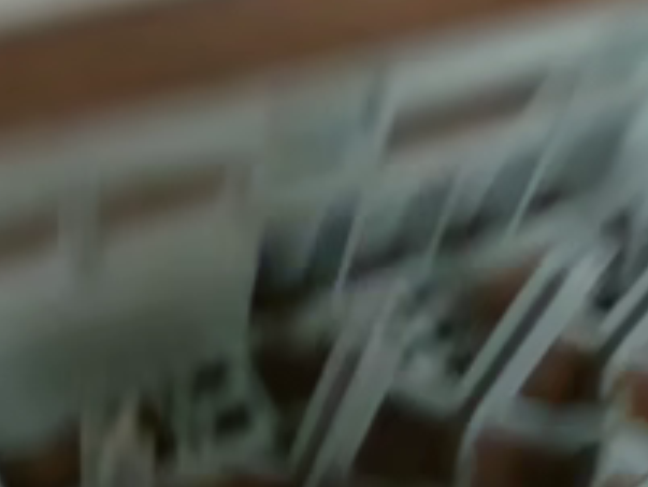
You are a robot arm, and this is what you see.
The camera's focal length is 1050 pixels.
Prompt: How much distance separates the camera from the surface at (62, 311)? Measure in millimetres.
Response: 241

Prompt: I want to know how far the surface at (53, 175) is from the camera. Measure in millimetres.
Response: 217

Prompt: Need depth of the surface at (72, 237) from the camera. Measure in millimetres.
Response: 230

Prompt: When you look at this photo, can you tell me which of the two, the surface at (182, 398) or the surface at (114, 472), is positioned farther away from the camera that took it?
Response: surface at (182, 398)

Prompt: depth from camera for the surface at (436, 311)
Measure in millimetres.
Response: 307

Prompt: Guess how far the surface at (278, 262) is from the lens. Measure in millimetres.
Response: 279

